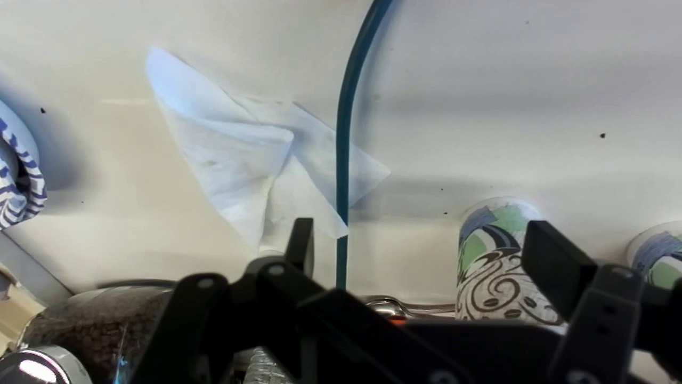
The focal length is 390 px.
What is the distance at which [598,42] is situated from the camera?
20.8 cm

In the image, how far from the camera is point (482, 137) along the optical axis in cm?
25.7

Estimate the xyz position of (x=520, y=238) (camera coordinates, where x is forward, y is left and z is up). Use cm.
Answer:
(24.8, -11.1, -2.8)

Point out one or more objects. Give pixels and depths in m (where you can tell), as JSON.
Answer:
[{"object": "blue-green cable", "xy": [343, 138]}, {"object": "napkin", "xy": [234, 154], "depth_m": 0.278}]

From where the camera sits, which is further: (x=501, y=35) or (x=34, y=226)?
(x=34, y=226)

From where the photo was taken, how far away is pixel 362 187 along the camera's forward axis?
299mm

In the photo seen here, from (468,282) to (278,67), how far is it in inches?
7.00

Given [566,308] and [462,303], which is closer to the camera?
[566,308]

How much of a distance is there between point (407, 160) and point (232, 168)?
0.128m

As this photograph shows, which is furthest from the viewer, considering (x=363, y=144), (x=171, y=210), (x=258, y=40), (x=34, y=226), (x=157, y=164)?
(x=34, y=226)

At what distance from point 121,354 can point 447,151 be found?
1.126ft

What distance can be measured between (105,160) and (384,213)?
0.761 feet

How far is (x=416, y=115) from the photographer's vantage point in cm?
25.3

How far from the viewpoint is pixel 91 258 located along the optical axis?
421 millimetres

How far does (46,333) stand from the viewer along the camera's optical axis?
374mm

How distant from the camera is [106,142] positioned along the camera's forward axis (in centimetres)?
30.7

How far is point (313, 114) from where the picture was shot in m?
0.262

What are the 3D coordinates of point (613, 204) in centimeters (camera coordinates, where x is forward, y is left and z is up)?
(27.7, -19.0, -0.8)
